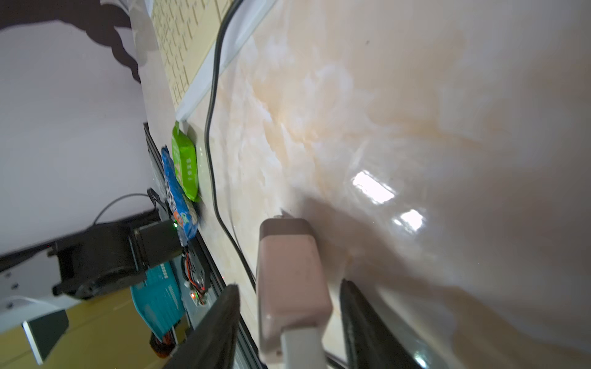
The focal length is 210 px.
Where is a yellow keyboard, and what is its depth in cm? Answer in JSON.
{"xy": [185, 21], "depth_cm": 17.3}
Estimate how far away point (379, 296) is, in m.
0.088
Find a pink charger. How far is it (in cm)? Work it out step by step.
Location: (292, 287)
Edge pixels: (256, 293), (328, 293)
Span in the image = 328 - 256 = 72 px
True span ≈ 2.7 cm
Depth = focal length * true span / span in the image = 210 * 2.7 / 72 = 7.9 cm
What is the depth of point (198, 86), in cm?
18.6
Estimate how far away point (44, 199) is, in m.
0.488
